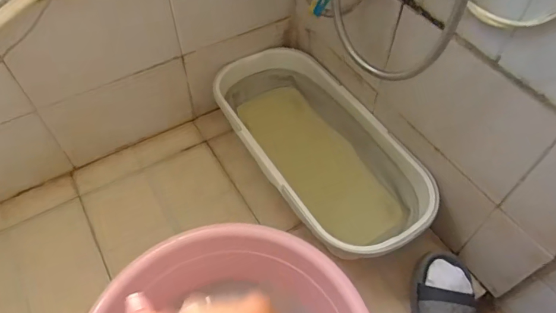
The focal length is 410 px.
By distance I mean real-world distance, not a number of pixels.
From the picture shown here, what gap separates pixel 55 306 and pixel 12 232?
195mm

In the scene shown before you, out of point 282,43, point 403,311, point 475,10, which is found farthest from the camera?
point 282,43

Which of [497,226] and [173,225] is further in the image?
[173,225]

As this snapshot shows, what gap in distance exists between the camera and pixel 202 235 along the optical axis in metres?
0.661

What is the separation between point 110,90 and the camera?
0.858m

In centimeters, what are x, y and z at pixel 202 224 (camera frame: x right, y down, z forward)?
(-15.9, 14.2, 87.0)

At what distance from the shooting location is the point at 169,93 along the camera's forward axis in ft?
3.026

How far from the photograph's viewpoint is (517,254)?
26.40 inches

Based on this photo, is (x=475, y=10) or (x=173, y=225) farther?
(x=173, y=225)

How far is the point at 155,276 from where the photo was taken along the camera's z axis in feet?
2.076

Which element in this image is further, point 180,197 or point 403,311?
point 180,197

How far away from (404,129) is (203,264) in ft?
1.429

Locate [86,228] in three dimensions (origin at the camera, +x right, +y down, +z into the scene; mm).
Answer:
(-389, 145, 838)

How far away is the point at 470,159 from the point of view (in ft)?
2.192

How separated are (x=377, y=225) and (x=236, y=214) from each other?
29.1 cm

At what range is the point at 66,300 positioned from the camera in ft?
2.506

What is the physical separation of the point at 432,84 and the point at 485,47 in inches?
4.92

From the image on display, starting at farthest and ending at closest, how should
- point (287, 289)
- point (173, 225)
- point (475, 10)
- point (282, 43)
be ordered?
point (282, 43) → point (173, 225) → point (287, 289) → point (475, 10)

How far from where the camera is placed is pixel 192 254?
655 mm

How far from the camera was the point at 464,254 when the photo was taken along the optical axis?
0.782m

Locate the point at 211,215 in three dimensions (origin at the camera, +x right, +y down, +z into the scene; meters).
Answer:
(-0.142, 0.124, 0.877)

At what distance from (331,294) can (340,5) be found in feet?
1.479

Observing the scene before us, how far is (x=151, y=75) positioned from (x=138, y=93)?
4.9 centimetres
